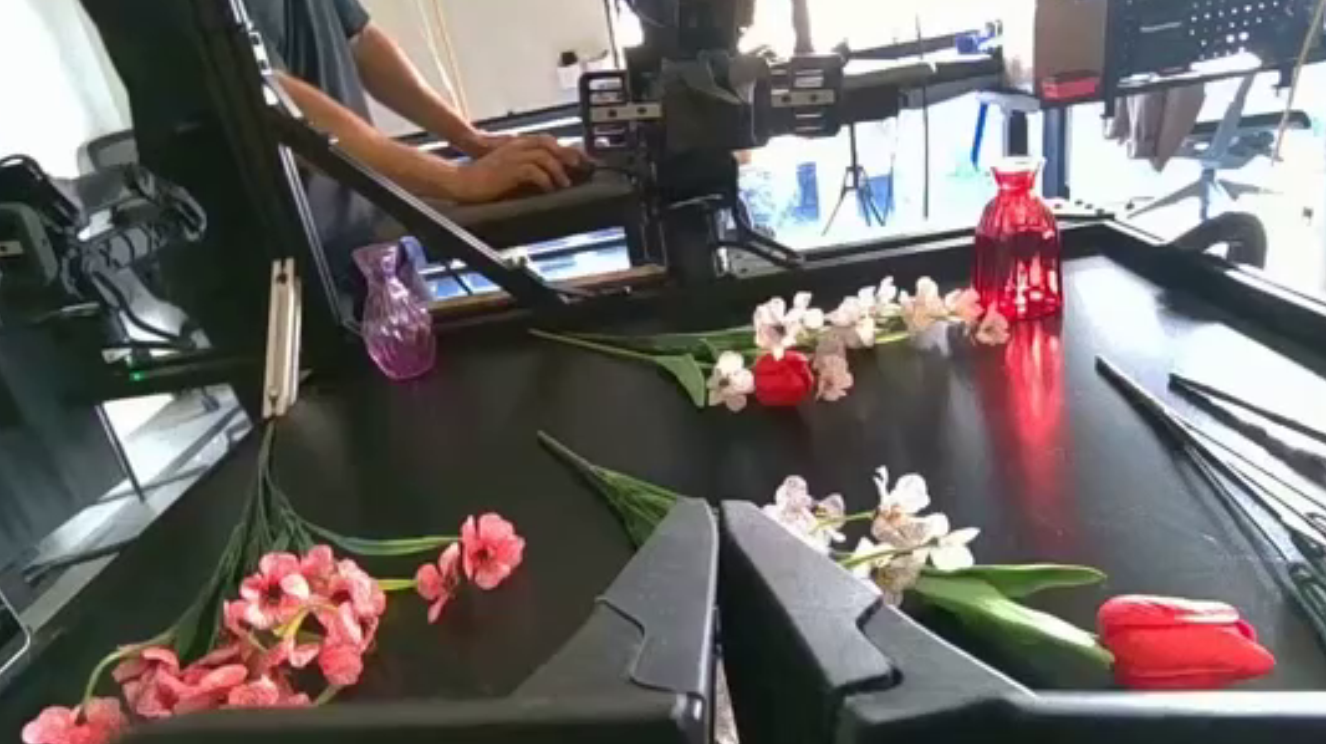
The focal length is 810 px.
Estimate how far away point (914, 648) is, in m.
0.066
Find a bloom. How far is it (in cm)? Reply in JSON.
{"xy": [491, 543], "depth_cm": 38.2}
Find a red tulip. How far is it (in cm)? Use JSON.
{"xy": [1180, 643], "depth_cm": 25.5}
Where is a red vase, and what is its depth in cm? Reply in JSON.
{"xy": [1016, 235], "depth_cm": 58.0}
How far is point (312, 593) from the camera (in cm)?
34.5
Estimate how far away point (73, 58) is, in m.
2.994
